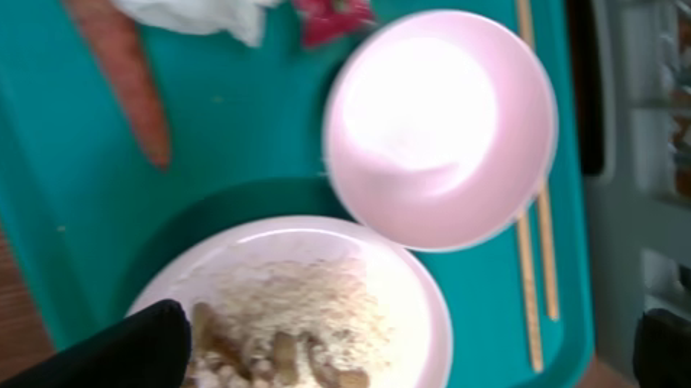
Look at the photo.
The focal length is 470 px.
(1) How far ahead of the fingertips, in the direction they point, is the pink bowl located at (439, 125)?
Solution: 7.2 inches
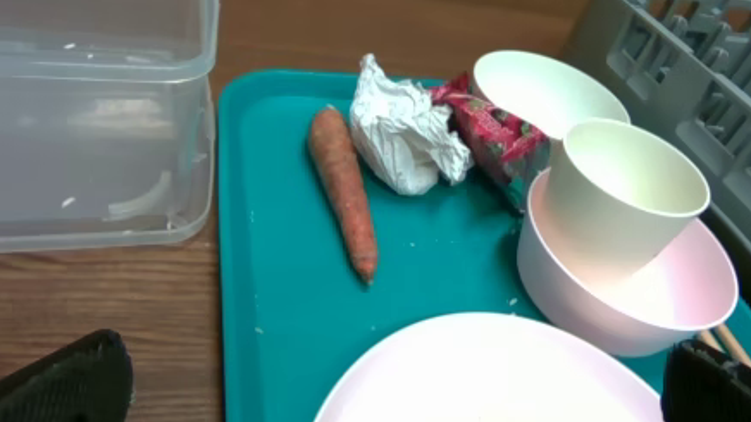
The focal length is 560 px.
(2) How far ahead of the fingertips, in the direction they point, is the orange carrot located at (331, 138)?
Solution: 9.6 inches
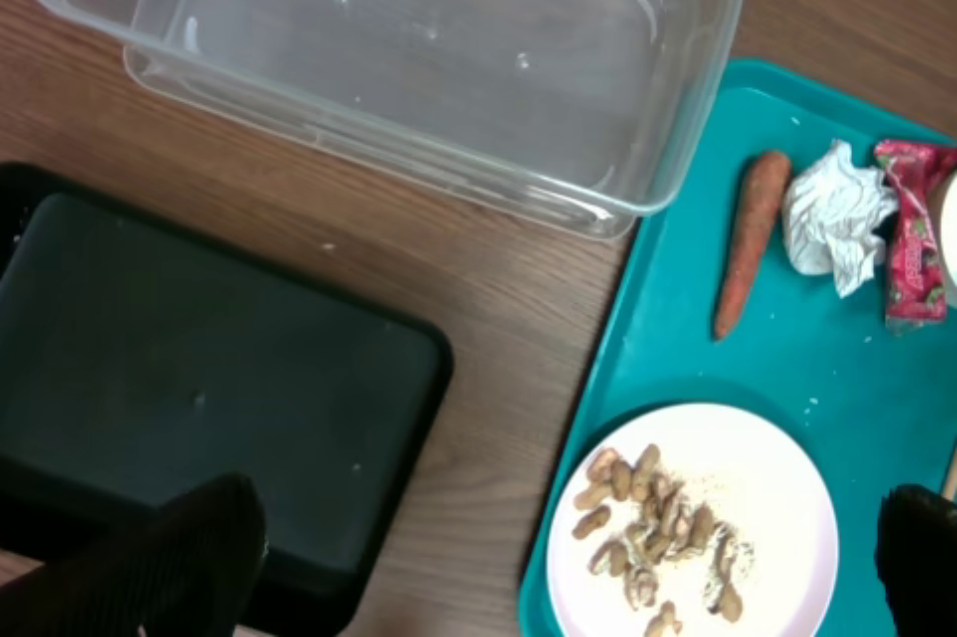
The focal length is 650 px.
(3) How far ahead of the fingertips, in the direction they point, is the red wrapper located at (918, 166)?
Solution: 13.4 inches
